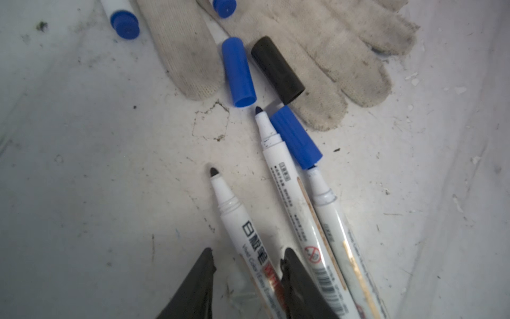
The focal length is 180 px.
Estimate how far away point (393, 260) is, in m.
0.11
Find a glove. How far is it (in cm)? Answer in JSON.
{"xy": [331, 55], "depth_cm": 11.3}
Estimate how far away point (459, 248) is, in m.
0.11
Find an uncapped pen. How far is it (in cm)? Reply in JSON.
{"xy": [234, 218], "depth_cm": 9.0}
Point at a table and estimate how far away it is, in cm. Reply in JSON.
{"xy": [83, 166], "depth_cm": 9.7}
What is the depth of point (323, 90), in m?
0.11
